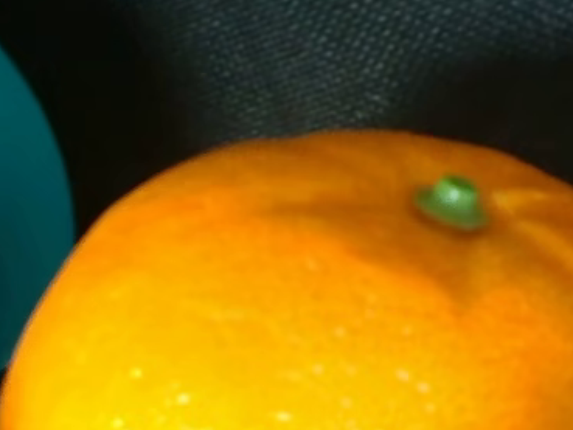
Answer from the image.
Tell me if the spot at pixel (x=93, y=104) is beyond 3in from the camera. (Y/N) Y
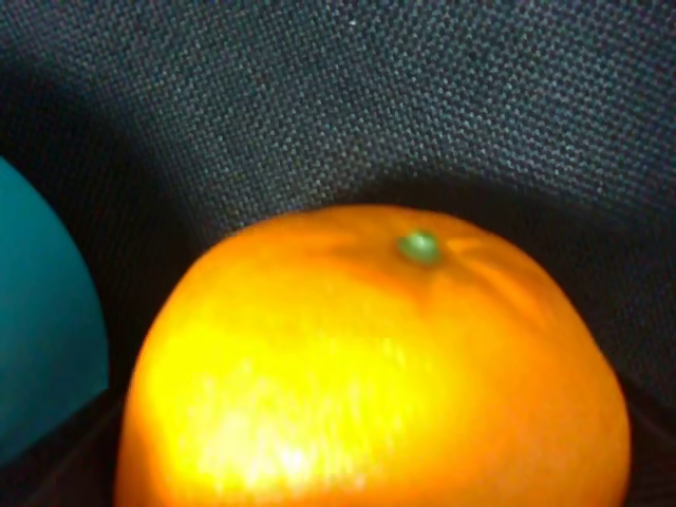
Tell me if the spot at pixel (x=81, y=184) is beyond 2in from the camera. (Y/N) Y
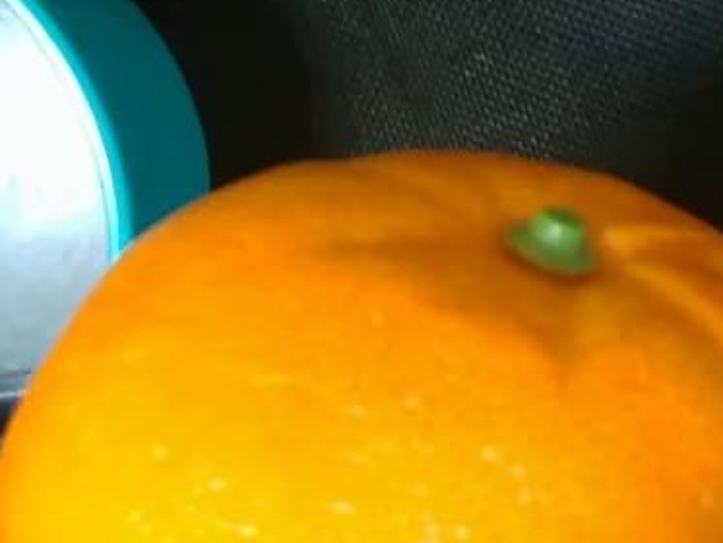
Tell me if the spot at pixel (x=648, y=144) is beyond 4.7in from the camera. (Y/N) Y
